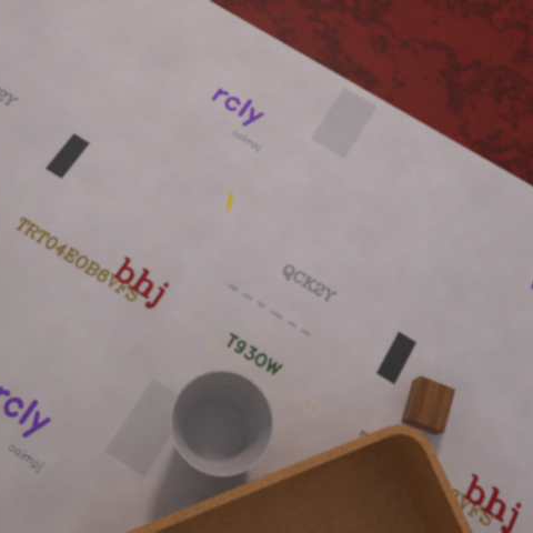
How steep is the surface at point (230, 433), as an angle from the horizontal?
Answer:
0 degrees
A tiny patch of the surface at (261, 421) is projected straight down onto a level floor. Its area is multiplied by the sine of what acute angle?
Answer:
13 degrees
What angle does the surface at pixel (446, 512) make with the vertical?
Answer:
1 degree
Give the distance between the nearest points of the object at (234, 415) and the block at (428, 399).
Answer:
5.6 inches
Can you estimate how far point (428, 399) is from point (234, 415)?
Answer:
7.1 inches
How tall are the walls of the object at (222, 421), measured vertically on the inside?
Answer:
2.5 inches
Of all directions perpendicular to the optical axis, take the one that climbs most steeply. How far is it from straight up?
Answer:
68 degrees
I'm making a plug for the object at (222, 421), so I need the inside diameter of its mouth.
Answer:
3.3 inches
